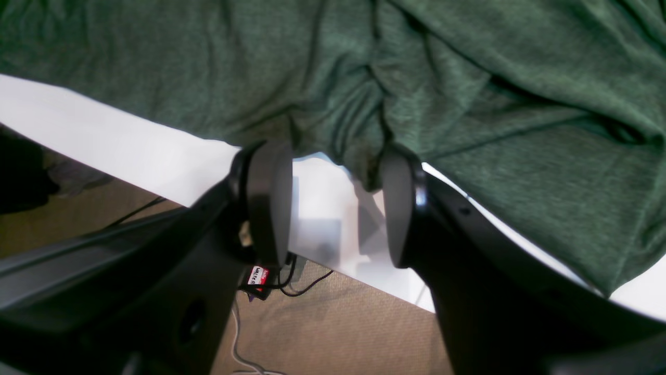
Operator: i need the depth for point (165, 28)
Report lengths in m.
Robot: 0.173 m
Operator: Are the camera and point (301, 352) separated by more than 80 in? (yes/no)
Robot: no
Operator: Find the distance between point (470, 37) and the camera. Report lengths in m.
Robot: 0.156 m
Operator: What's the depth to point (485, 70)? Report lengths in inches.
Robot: 6.3 in
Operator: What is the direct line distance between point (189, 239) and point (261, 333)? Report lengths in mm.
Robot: 1111 mm
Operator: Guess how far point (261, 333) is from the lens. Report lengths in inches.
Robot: 40.4 in
